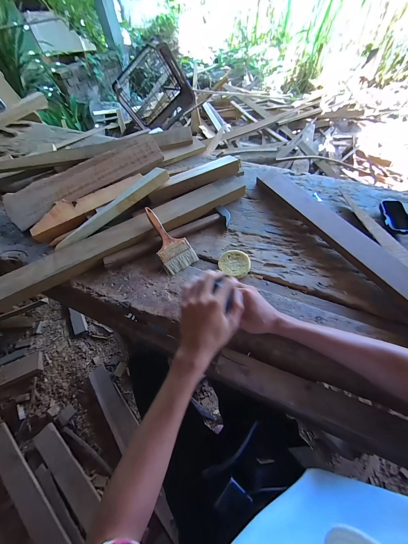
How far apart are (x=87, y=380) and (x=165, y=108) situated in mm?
1846

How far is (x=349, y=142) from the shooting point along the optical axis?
5.441 ft

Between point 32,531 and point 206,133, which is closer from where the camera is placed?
point 32,531

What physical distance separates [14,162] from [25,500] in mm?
1290

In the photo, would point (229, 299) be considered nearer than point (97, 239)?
Yes

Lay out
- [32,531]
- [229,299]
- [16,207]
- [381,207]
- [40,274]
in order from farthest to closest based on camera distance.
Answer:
[32,531] > [16,207] > [381,207] > [40,274] > [229,299]

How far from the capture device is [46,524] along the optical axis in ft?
2.585

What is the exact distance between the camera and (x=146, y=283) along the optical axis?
20.13 inches

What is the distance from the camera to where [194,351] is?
0.326m

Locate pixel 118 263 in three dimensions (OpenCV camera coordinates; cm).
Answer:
(-21.7, -2.1, 52.1)

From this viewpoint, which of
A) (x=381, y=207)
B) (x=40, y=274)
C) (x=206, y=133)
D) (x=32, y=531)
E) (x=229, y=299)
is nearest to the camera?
(x=229, y=299)

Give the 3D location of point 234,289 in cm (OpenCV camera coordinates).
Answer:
(5.5, 3.1, 37.3)

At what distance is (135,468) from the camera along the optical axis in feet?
0.949

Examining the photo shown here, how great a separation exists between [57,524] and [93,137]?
157.5cm

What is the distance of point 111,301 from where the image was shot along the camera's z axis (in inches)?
19.28

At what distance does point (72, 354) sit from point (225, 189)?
1.152 m

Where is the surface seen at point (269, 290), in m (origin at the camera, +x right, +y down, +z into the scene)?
(0.152, 0.042, 0.483)

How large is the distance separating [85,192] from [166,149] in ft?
1.055

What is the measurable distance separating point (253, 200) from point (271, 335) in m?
0.417

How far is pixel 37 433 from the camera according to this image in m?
0.949

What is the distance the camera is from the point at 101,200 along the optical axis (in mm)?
642

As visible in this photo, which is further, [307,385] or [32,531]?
[32,531]

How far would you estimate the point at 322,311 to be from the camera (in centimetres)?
44.8
